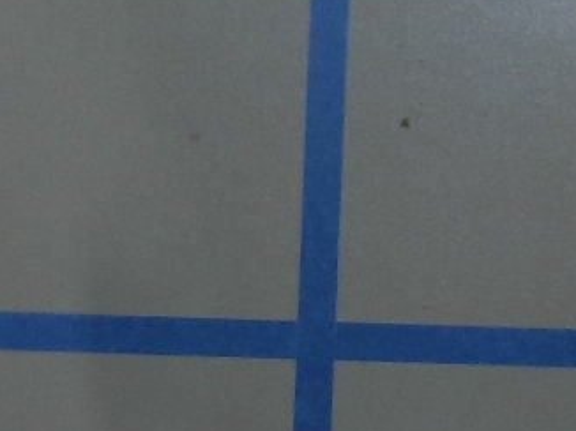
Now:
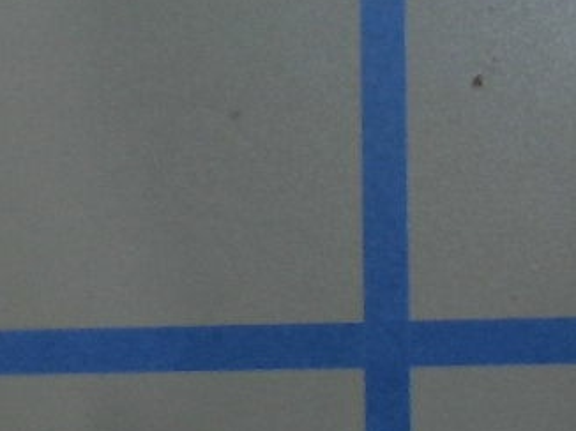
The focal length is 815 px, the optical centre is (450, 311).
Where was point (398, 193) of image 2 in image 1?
[332, 213]
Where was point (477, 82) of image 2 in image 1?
[405, 123]
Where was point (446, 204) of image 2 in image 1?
[372, 224]
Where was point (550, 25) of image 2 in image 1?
[468, 79]
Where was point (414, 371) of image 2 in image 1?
[337, 364]
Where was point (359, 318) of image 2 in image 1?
[293, 317]
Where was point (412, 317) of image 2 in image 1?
[338, 318]
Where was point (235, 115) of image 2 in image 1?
[195, 136]
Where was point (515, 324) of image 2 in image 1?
[424, 329]
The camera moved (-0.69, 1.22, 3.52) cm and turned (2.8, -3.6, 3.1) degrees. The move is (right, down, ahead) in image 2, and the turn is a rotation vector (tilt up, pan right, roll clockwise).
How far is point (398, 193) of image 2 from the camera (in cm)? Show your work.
Match in image 1: (332, 213)
Lens distortion: small
Corrected for the turn = (332, 213) rotated by (-2.8, 3.6, -3.1) degrees = (380, 259)
Shift in y = 259 − 193 = 66 px
Pixels from centre = 259 − 311 = -52 px
Depth = (focal length × move down − pixels from centre × move ahead) ÷ shift = (815 × 1.22 − (-52) × 3.52) ÷ 66 = (994.3 − (-183.04)) ÷ 66 = 1177.34 ÷ 66 = 17.8 cm
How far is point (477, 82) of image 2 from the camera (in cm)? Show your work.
Match in image 1: (405, 123)
Lens distortion: small
Corrected for the turn = (405, 123) rotated by (-2.8, 3.6, -3.1) degrees = (448, 166)
Shift in y = 166 − 82 = 84 px
Pixels from centre = 166 − 311 = -145 px
Depth = (focal length × move down − pixels from centre × move ahead) ÷ shift = (815 × 1.22 − (-145) × 3.52) ÷ 84 = (994.3 − (-510.4)) ÷ 84 = 1504.7 ÷ 84 = 17.9 cm
